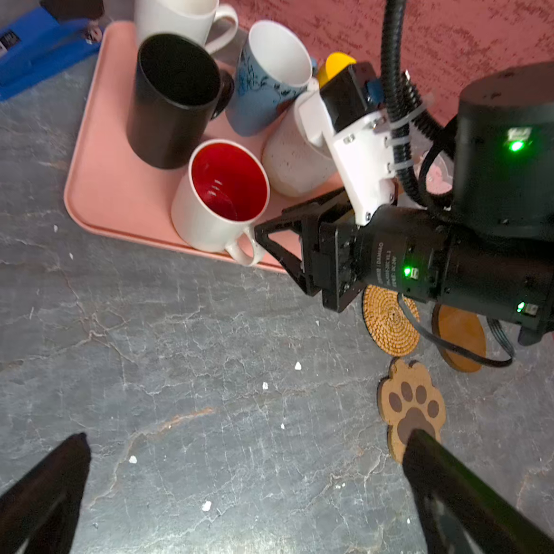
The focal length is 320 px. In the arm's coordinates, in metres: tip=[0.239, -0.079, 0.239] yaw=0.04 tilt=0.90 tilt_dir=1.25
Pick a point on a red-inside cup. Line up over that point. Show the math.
Red-inside cup: pixel (226, 170)
Spot straight below the gripper: (138, 415)
Offset right in the image ≈ 0.062 m
Offset up in the image ≈ 0.232 m
Image right, in the arm's axes = (cos(yaw), sin(yaw)) = (cos(0.04), sin(0.04)) = (0.999, 0.040)
Image up, in the arm's axes = (-sin(yaw), cos(yaw)) = (-0.040, 0.999)
Move = offset right · image right + offset up · image up = 0.062 · (0.999, 0.040) + 0.232 · (-0.040, 0.999) = (0.053, 0.234) m
Target = tip + move = (0.239, -0.079) + (0.053, 0.234) = (0.292, 0.155) m
Distance to move = √(0.053² + 0.234²) = 0.240 m
Already lined up (within 0.02 m)? 0.240 ≥ 0.02, so no
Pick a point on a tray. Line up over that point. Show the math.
Tray: pixel (119, 194)
Spot straight below the gripper: (138, 415)
Offset right in the image ≈ -0.042 m
Offset up in the image ≈ 0.203 m
Image right, in the arm's axes = (cos(yaw), sin(yaw)) = (cos(0.04), sin(0.04)) = (0.999, 0.040)
Image up, in the arm's axes = (-sin(yaw), cos(yaw)) = (-0.040, 0.999)
Move = offset right · image right + offset up · image up = -0.042 · (0.999, 0.040) + 0.203 · (-0.040, 0.999) = (-0.050, 0.201) m
Target = tip + move = (0.239, -0.079) + (-0.050, 0.201) = (0.189, 0.122) m
Distance to move = √((-0.050)² + 0.201²) = 0.207 m
Already lined up (within 0.02 m)? 0.207 ≥ 0.02, so no
